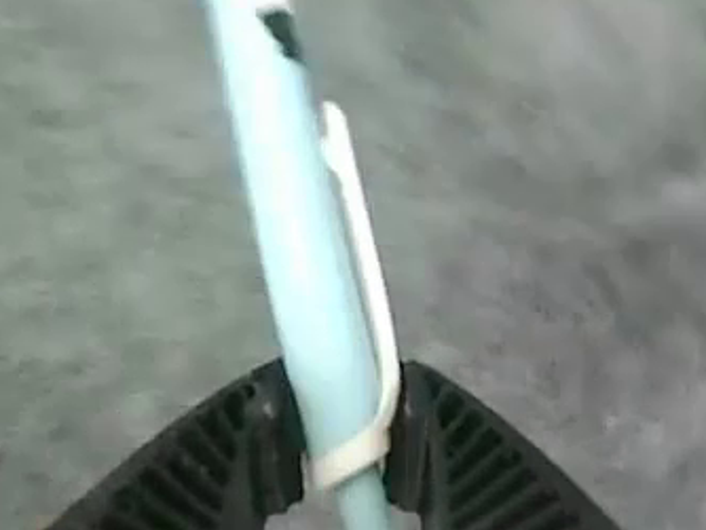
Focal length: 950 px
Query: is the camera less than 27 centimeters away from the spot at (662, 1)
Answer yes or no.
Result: Yes.
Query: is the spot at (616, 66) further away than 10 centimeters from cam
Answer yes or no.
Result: Yes.
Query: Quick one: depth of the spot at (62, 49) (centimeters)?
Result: 18.7
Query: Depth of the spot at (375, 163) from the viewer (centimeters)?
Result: 19.8
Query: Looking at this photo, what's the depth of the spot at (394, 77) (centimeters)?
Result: 19.5
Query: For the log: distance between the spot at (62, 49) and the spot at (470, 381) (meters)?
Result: 0.108
